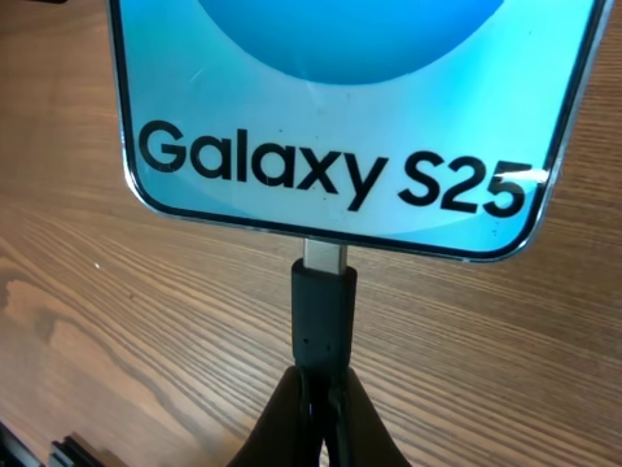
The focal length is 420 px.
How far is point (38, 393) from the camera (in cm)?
50.9
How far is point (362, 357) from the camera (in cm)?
28.9
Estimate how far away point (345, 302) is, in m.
0.083
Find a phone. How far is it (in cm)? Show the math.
Location: (355, 122)
Edges: (123, 131), (569, 131)
Size in the image = 569 - 123 = 446 px
Actual size ≈ 7.0 cm
Distance = focal length × actual size / size in the image = 420 × 7.0 / 446 = 6.6 cm
